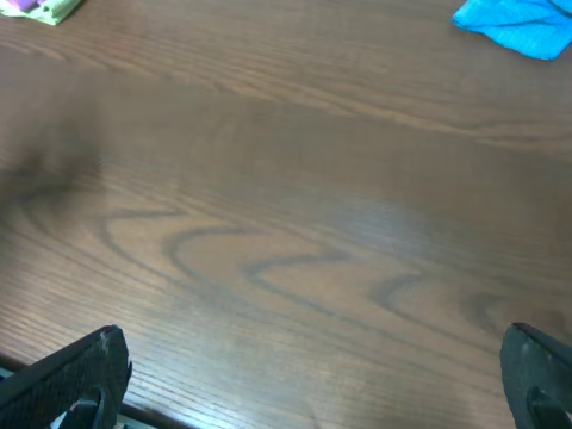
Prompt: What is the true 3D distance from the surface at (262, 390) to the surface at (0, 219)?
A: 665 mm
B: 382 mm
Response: B

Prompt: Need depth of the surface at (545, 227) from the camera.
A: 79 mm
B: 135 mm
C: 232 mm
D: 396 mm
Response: D

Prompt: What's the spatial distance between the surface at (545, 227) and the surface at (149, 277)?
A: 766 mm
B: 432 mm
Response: B

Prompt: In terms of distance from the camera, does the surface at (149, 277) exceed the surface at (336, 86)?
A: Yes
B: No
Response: B

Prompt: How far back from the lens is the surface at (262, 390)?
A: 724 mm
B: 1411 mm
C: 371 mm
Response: C

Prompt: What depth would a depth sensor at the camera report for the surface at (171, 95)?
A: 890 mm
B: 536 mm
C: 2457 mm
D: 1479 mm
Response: B

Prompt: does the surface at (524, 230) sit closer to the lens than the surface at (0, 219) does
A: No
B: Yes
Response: B

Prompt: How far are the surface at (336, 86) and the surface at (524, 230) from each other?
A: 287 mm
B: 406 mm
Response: A

